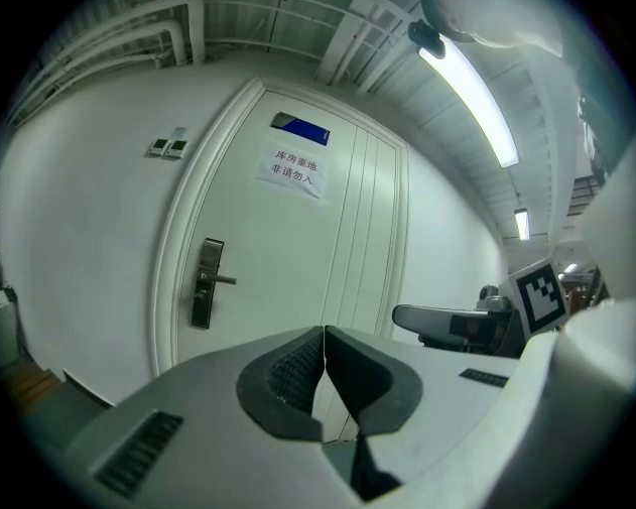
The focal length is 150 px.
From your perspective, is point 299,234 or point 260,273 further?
point 299,234

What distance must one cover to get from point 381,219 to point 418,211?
0.348 meters

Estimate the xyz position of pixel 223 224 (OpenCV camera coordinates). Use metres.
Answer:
(-0.353, -0.113, 0.509)

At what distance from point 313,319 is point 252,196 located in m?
0.556

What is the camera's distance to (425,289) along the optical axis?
0.836 meters

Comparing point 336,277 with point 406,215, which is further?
point 406,215

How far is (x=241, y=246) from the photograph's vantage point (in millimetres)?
529

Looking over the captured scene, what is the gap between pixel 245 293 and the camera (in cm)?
52.3

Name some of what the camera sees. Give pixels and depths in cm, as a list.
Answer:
- blue plate (300,127): 62.8 cm
- paper notice (292,169): 60.7 cm
- lock plate (207,283): 46.8 cm

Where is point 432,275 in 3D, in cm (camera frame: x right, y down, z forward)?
(76.9, 14.3, 87.2)

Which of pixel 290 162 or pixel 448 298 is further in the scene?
pixel 448 298

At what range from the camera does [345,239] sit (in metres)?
0.674

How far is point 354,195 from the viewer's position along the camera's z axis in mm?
706

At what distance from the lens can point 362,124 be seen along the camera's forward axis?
2.492 feet

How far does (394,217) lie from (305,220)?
51.3 cm

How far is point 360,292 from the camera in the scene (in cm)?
68.5

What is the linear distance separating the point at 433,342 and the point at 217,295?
61.1 centimetres

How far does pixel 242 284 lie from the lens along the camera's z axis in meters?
0.521
